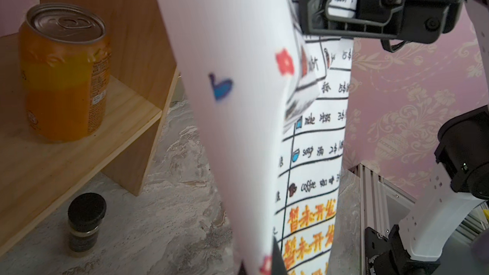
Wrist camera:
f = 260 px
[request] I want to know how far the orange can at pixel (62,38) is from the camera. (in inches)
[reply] 7.9 inches
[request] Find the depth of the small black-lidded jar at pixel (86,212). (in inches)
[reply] 13.0 inches
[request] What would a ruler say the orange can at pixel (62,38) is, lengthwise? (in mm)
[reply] 120 millimetres
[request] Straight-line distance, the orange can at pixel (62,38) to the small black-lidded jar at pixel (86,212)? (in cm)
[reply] 22.9 centimetres
